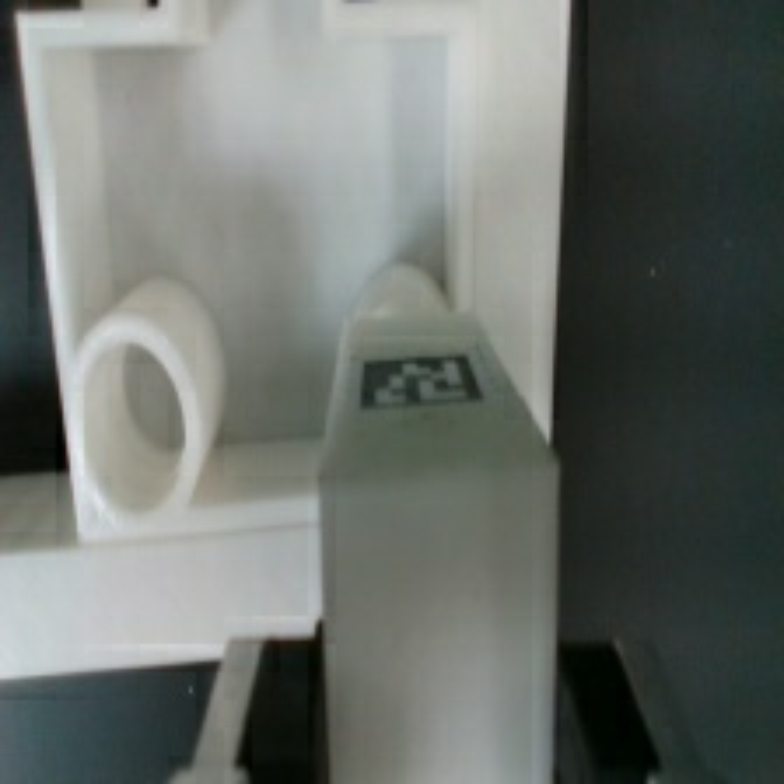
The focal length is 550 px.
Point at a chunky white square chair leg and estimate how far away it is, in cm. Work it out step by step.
Position in the image: (439, 579)
Edges: (323, 547), (554, 547)
Apparent size = 554 − 323 = 231 px
Real size ≈ 3.0 cm
Depth = focal length × real size ÷ apparent size = 550 × 3.0 ÷ 231 = 7.1 cm
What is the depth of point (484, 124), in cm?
13.5
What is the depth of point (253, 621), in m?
0.151
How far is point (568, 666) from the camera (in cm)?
8.1
